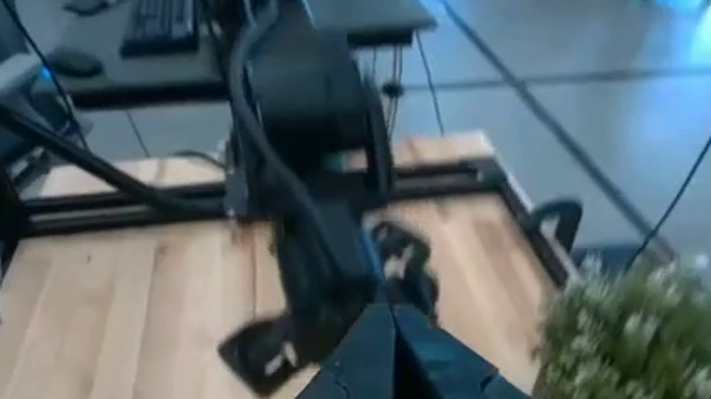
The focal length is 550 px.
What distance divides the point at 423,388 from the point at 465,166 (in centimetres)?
85.4

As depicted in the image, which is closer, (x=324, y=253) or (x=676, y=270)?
(x=324, y=253)

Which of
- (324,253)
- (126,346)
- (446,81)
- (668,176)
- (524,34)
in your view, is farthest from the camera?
(524,34)

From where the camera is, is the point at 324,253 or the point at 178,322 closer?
the point at 324,253

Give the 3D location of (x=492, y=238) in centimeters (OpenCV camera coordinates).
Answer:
(19.8, 5.8, 79.3)

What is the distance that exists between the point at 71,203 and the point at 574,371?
734mm

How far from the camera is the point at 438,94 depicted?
3.13 m

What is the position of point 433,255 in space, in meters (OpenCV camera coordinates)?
(0.109, 0.079, 0.761)

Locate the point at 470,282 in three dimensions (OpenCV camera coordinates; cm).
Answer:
(15.2, 11.1, 72.0)

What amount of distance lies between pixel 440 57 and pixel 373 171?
11.147 ft

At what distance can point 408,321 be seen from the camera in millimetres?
94

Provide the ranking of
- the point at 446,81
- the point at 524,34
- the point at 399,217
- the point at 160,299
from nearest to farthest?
the point at 160,299
the point at 399,217
the point at 446,81
the point at 524,34

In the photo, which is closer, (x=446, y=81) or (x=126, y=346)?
(x=126, y=346)

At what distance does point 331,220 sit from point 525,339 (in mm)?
449

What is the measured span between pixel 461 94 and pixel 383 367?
3.17 m

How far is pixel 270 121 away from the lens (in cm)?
28.3

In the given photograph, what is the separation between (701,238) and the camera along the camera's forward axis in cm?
213.5

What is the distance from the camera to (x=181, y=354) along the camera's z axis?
61.8cm

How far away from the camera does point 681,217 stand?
2.24 m

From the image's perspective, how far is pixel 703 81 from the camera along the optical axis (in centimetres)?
328.7

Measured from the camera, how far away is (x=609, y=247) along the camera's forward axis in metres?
2.09

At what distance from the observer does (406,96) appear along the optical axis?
3101 millimetres

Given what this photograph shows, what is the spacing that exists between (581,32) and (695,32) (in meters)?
0.79
